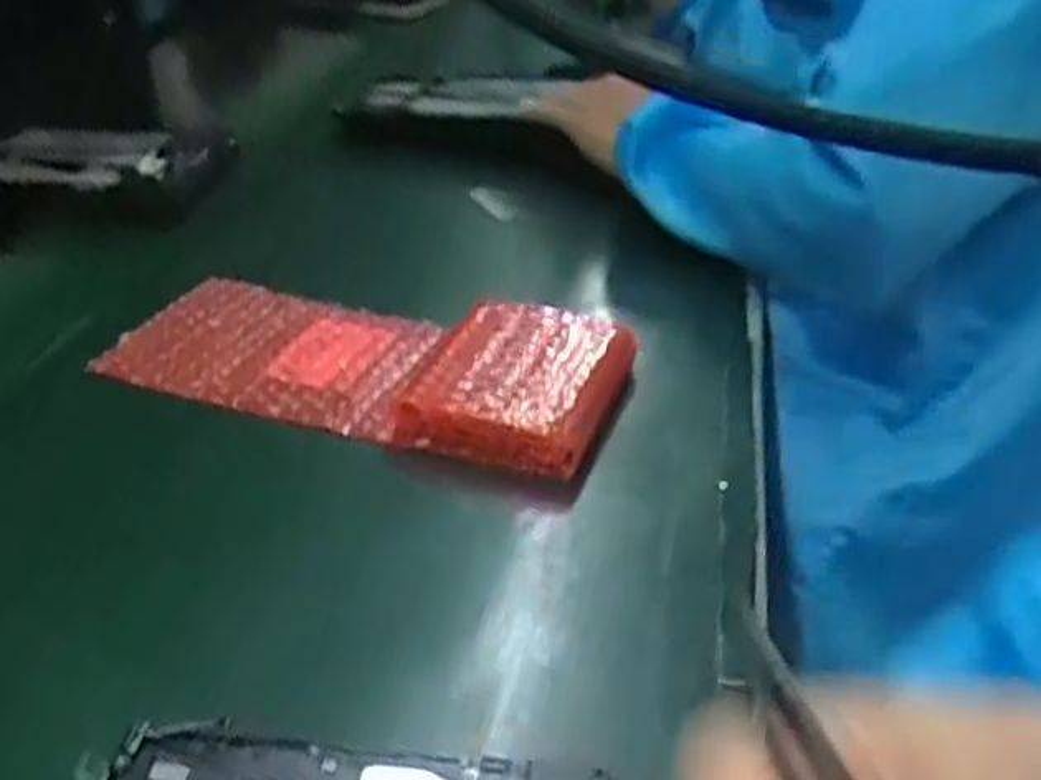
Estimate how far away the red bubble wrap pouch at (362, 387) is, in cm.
57.3
